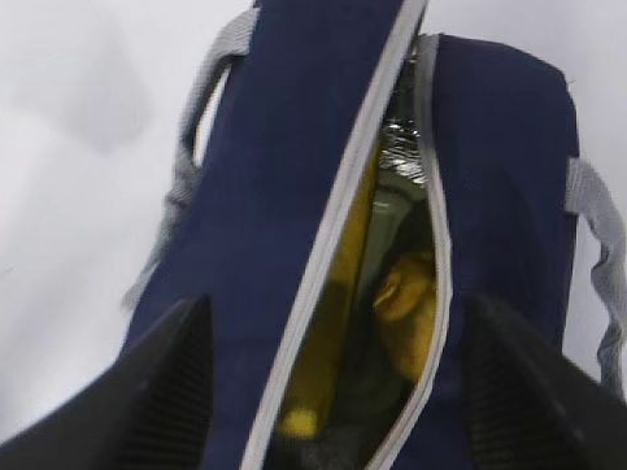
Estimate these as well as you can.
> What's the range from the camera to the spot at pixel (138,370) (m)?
0.093 metres.
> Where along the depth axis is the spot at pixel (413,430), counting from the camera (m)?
0.224 metres.
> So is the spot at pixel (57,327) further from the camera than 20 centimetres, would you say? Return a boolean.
True
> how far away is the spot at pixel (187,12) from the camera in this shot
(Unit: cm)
47.1 centimetres.
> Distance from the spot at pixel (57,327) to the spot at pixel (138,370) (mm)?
376 millimetres.
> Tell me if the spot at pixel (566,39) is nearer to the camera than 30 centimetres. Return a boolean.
False
